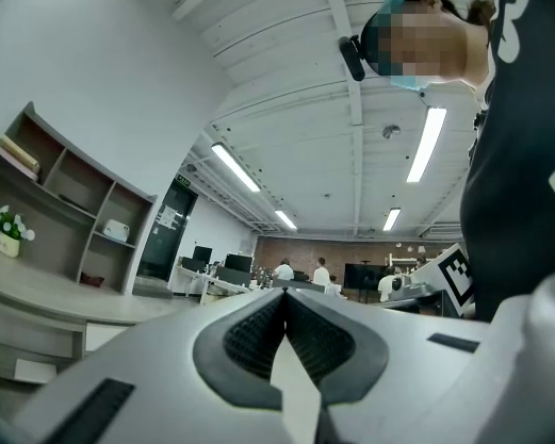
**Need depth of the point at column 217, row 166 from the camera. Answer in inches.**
~119.5 in

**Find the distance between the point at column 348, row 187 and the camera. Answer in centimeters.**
~298.7 cm

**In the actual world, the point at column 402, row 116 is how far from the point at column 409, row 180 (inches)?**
~34.7 in

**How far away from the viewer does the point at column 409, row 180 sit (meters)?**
~1.818 m

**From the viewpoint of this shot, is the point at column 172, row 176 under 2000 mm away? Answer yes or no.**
yes

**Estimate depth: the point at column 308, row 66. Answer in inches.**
~46.9 in

